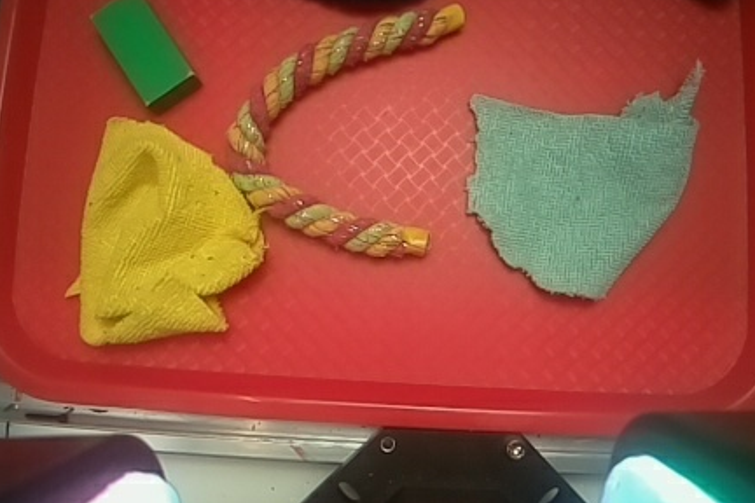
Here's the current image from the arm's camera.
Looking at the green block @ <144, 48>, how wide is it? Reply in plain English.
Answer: Just about 31 mm.
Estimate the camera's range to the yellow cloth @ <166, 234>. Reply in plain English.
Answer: 275 mm or so.
